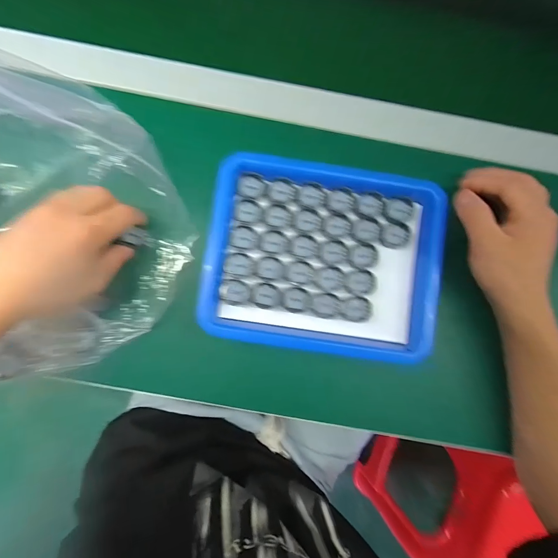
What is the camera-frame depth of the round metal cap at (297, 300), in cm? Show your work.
Edge pixels: (282, 300), (309, 300)
Physical span across the line of sight ≈ 2.7 cm
Apparent span = 309 - 282 = 27 px
Focal length ≈ 310 px
Depth = focal length · physical span / apparent span = 310 · 2.7 / 27 = 31.0 cm
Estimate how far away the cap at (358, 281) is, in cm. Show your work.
Edge pixels: (345, 283), (376, 283)
Physical span across the line of sight ≈ 3.0 cm
Apparent span = 376 - 345 = 31 px
Depth = focal length · physical span / apparent span = 310 · 3.0 / 31 = 30.0 cm
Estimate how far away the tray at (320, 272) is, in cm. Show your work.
Edge pixels: (206, 241), (442, 277)
Physical span across the line of sight ≈ 23.0 cm
Apparent span = √((442 - 206)² + (277 - 241)²) = 239 px
Depth = focal length · physical span / apparent span = 310 · 23.0 / 239 = 29.8 cm
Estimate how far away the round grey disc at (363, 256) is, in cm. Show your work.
Edge pixels: (349, 256), (378, 256)
Physical span across the line of sight ≈ 2.8 cm
Apparent span = 378 - 349 = 29 px
Depth = focal length · physical span / apparent span = 310 · 2.8 / 29 = 29.9 cm
